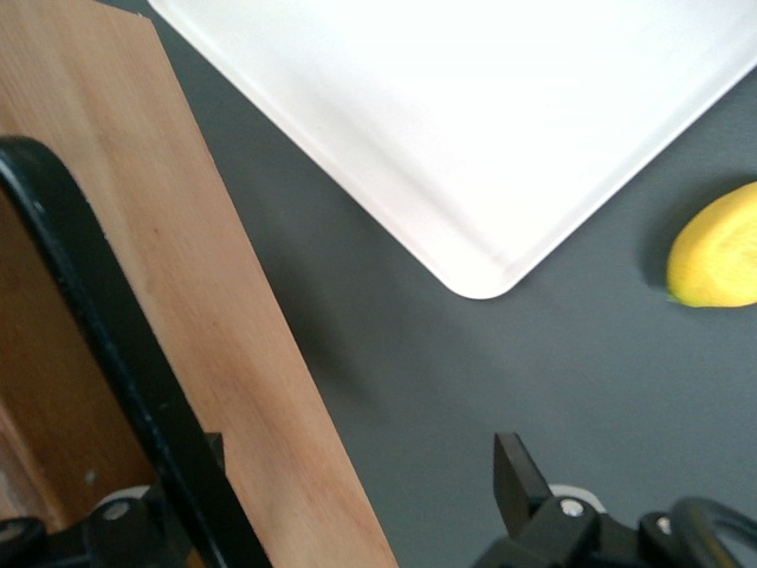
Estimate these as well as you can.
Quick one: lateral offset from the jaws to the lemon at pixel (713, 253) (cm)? Estimate: 19.8cm to the right.
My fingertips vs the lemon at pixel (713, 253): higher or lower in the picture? The fingertips are lower in the picture.
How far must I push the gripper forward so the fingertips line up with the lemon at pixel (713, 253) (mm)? Roughly 113mm ahead of the tips.
